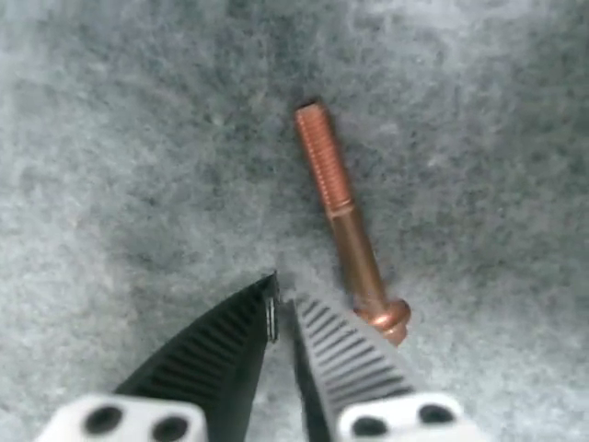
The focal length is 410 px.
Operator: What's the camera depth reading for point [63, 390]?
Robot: roughly 18.3 cm
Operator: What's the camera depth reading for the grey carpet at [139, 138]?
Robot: roughly 13.1 cm
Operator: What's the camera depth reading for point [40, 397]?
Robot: roughly 18.6 cm
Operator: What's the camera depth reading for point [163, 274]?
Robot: roughly 15.2 cm
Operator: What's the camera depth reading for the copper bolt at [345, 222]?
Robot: roughly 13.1 cm
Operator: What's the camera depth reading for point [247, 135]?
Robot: roughly 12.8 cm
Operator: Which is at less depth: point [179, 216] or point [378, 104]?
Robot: point [378, 104]
